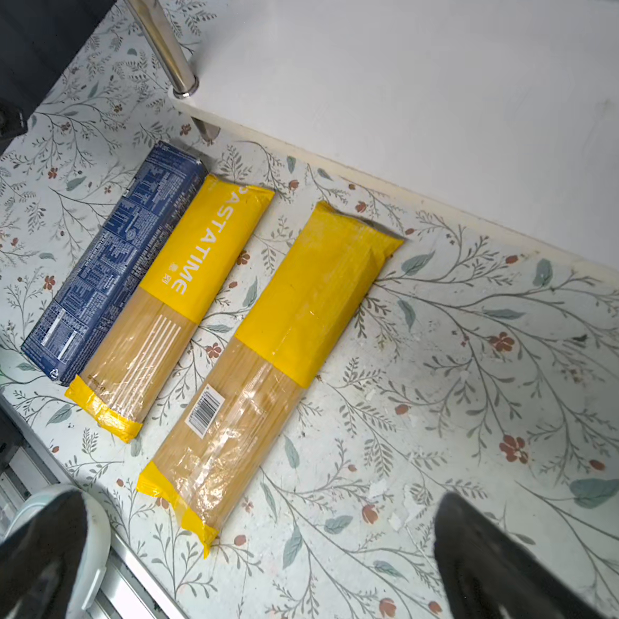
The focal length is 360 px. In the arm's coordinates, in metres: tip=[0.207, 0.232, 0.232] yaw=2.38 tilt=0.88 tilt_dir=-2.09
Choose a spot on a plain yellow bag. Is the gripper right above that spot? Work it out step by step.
Plain yellow bag: at (281, 353)
Spot straight below the gripper: (334, 476)
Error right in the picture ≈ -0.034 m
Error up in the picture ≈ 0.092 m
Picture right, in the arm's axes = (cos(yaw), sin(yaw)) = (cos(2.38), sin(2.38)) = (-0.724, 0.690)
Picture up, in the arm's axes = (-sin(yaw), cos(yaw)) = (-0.690, -0.724)
Move = error right × picture right + error up × picture up = -0.034 × (-0.724, 0.690) + 0.092 × (-0.690, -0.724) = (-0.039, -0.090) m
Target = tip + move = (0.207, 0.232) + (-0.039, -0.090) = (0.168, 0.142) m
Distance to move = √((-0.039)² + (-0.090)²) = 0.098 m
Lined up (within 0.02 m)? 0.098 ≥ 0.02, so no
